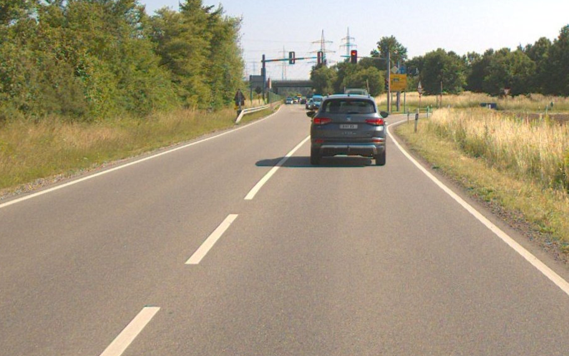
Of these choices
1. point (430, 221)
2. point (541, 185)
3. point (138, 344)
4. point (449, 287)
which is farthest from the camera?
point (541, 185)

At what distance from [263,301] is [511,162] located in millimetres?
17425

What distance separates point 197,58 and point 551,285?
56907 mm

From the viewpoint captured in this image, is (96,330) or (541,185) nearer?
(96,330)

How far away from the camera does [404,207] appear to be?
46.9 feet

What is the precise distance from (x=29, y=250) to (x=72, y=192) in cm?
604

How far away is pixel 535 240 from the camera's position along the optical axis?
36.2ft

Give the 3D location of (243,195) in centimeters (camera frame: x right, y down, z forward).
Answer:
(-65, 25, 1605)

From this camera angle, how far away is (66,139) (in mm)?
28126

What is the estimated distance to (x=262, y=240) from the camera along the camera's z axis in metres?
11.0

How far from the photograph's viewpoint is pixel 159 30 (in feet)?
197

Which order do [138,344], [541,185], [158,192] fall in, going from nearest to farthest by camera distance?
[138,344]
[158,192]
[541,185]

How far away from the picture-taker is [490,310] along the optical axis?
7.40 metres

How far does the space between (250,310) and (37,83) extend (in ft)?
77.5

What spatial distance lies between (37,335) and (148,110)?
123ft

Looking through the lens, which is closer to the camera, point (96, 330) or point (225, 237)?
point (96, 330)

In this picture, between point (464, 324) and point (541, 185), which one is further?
point (541, 185)

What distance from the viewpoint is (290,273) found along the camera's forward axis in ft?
29.6

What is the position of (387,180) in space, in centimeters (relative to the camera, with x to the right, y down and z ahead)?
(192, 5, 1889)

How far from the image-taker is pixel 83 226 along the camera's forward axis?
12168 mm

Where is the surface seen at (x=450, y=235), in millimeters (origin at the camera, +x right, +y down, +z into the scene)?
(1887, 624, 11419)

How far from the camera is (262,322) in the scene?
23.1 feet

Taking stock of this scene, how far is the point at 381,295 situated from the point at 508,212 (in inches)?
249
